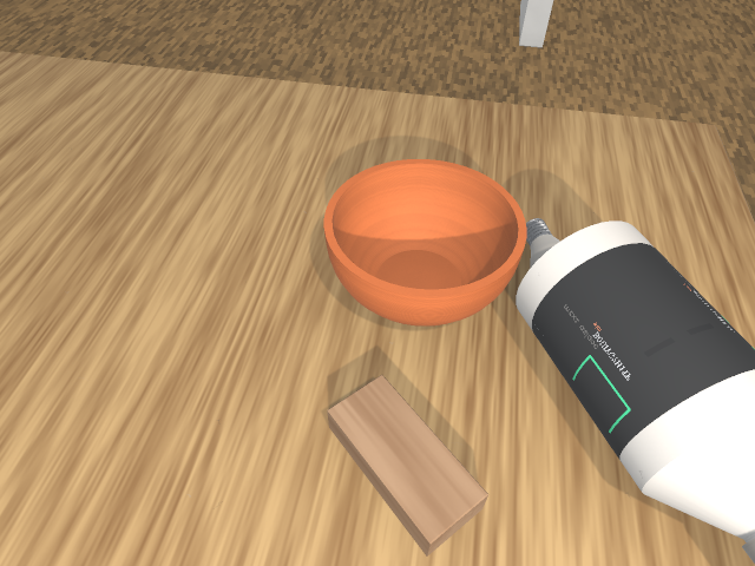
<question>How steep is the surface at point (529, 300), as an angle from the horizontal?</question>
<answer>Roughly 85 degrees.</answer>
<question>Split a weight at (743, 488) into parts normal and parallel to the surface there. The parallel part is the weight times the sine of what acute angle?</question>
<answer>Roughly 54 degrees.</answer>
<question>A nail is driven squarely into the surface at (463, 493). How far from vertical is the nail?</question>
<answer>Roughly 0 degrees.</answer>
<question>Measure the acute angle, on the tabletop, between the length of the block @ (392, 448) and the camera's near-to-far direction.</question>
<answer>Roughly 38 degrees.</answer>
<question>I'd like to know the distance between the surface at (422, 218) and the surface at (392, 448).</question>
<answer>Roughly 14.2 centimetres.</answer>
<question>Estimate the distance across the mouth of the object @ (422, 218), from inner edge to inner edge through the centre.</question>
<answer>Roughly 9.0 centimetres.</answer>
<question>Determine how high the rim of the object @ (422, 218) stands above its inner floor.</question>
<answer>Roughly 4.5 centimetres.</answer>
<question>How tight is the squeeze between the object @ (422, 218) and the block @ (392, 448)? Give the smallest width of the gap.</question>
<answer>Roughly 2.7 centimetres.</answer>
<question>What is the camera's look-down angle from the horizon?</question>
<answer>Roughly 49 degrees.</answer>
